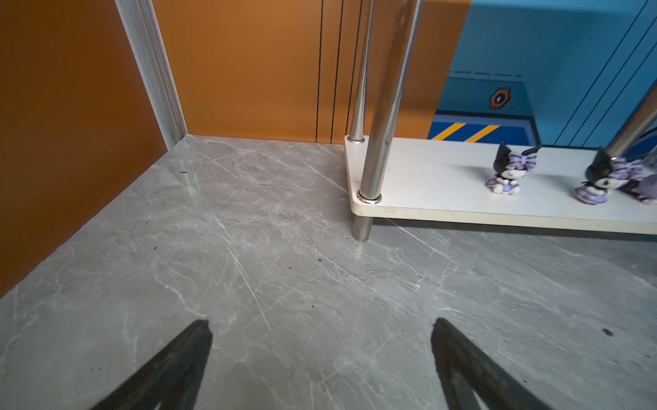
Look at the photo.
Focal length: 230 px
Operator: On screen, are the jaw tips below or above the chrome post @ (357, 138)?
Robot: Below.
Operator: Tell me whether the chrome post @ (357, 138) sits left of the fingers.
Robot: Nope.
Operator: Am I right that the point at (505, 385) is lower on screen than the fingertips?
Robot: Yep.
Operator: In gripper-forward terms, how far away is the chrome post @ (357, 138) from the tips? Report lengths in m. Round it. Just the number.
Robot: 0.34
